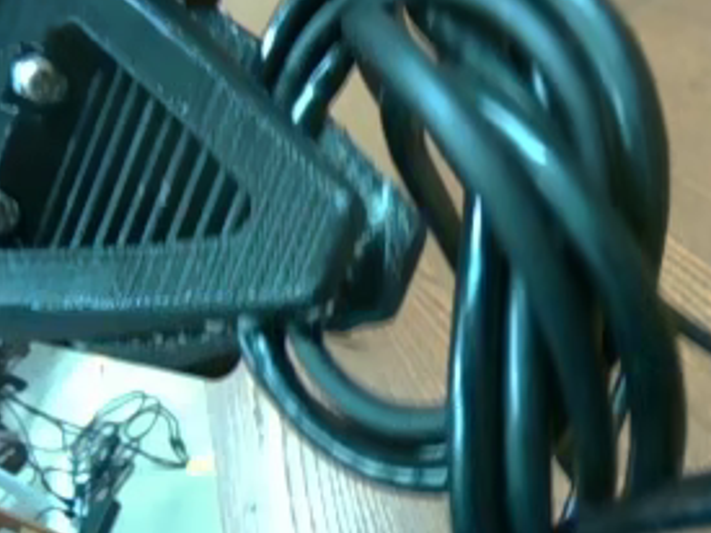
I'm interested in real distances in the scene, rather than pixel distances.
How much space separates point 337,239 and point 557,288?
3.0 centimetres

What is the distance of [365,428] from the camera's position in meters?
0.11

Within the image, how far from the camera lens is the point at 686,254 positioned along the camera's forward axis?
22.74 inches

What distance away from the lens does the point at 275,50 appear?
0.13 meters

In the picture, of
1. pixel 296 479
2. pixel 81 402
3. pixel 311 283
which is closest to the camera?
pixel 311 283

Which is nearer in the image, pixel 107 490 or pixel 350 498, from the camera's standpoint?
pixel 350 498

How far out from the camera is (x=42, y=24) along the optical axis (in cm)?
13.9

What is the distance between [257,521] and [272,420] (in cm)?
11.3

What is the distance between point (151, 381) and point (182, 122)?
10.054 feet

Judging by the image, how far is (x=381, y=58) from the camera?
0.332ft

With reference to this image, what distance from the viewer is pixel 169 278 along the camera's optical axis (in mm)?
118

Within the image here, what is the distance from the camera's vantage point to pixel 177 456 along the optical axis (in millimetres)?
2618

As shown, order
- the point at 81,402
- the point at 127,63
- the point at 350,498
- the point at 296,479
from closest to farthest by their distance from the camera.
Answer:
1. the point at 127,63
2. the point at 350,498
3. the point at 296,479
4. the point at 81,402

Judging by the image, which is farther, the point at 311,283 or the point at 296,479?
the point at 296,479

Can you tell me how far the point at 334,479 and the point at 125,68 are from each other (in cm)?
55.5

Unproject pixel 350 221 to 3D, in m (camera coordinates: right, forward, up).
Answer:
(0.000, 0.105, 0.005)

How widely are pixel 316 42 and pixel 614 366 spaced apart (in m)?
0.06

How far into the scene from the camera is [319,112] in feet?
0.40

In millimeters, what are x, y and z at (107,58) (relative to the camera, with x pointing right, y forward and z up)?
(-37, 137, 31)

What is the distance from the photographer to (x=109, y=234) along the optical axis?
0.13m

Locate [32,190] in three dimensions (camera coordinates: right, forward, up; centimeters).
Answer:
(-5.0, 14.0, 1.1)

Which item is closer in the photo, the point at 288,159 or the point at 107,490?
the point at 288,159

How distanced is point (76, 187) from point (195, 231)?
0.03 metres
